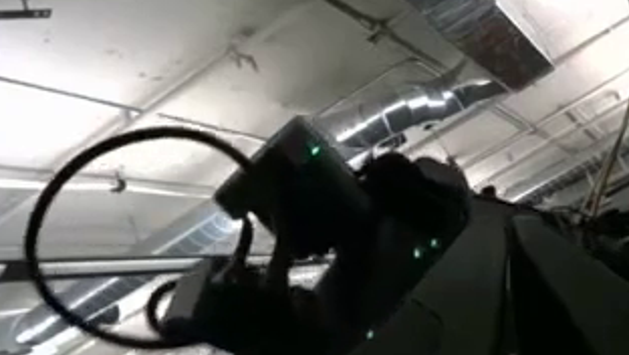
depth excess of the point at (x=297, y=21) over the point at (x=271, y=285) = 2.90 metres
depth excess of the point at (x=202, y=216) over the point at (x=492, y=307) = 4.26 metres
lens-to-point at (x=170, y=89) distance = 3.41 metres
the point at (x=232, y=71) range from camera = 3.44 metres
